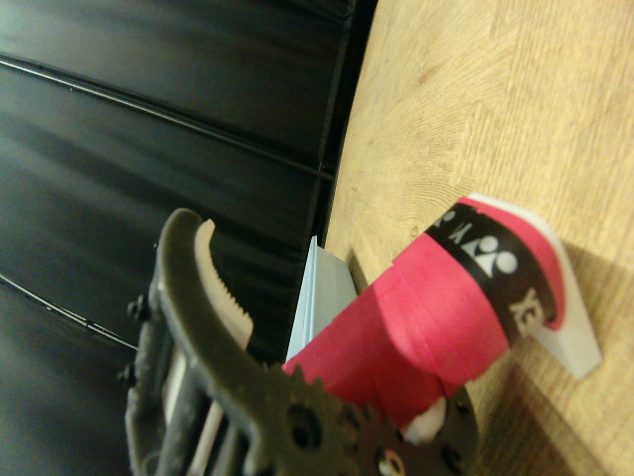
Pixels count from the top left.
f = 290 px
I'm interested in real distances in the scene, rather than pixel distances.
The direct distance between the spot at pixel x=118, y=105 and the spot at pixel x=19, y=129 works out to 26.2 cm.
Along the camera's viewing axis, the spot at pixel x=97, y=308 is 69.9 cm out.
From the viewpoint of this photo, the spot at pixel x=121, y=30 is 70.8 cm away.
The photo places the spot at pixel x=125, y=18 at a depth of 70.7 cm.
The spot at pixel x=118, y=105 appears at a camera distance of 71.7 cm.
